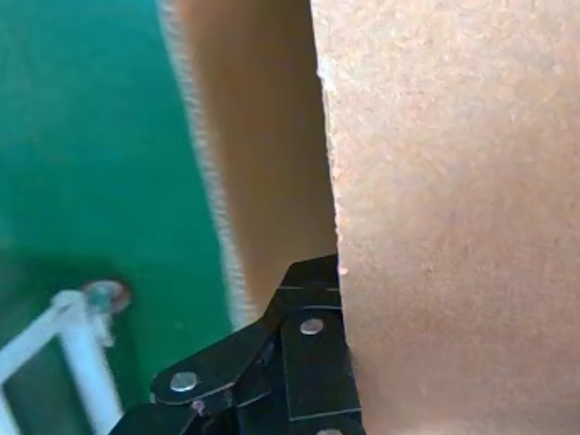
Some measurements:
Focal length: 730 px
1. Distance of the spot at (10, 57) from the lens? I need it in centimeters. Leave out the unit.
115.3
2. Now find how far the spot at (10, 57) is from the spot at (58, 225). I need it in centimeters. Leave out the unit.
31.0
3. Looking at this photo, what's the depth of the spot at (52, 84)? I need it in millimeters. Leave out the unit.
1153
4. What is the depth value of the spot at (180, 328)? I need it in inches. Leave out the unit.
54.7
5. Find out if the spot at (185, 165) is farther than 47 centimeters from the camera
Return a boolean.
true
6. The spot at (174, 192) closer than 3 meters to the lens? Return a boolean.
true
